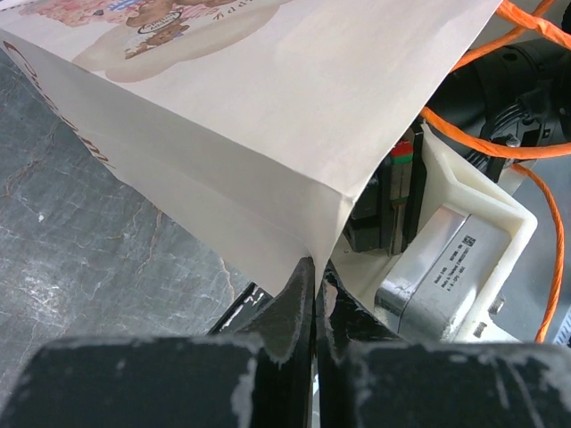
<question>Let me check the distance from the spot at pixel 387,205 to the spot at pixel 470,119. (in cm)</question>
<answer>5.3 centimeters</answer>
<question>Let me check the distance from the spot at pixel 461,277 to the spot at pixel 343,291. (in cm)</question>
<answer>3.5 centimeters</answer>
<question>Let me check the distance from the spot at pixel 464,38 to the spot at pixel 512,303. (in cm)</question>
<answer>55.7 centimeters</answer>
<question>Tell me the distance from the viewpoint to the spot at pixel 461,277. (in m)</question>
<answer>0.108 meters</answer>
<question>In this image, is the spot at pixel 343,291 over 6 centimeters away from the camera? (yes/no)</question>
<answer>yes</answer>
